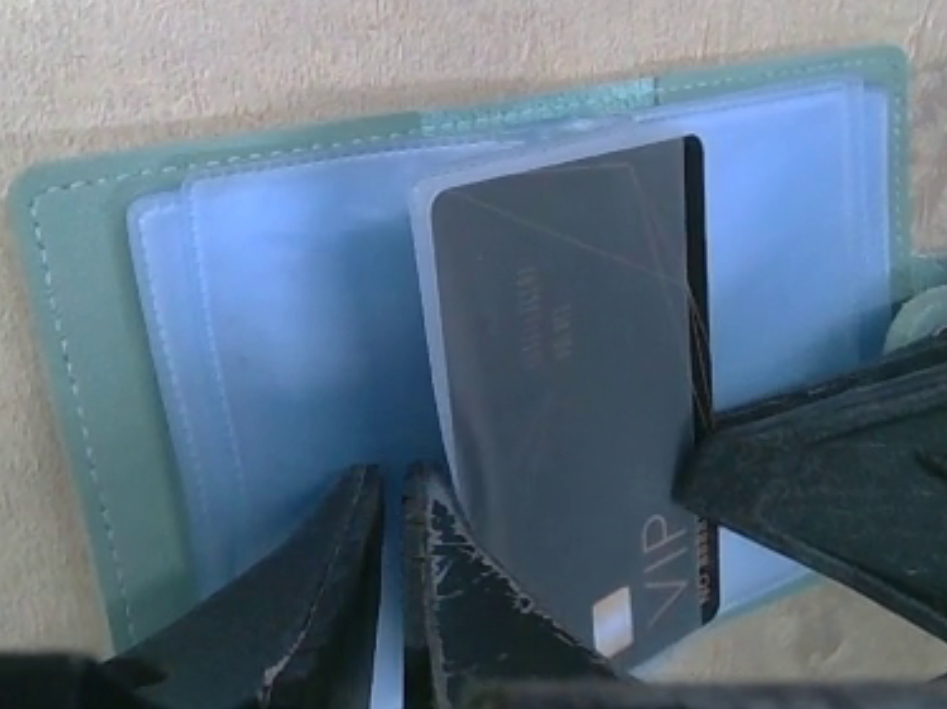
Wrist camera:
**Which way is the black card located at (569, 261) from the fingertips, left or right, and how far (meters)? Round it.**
right 0.03 meters

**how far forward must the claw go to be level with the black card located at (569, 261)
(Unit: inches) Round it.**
1 inch

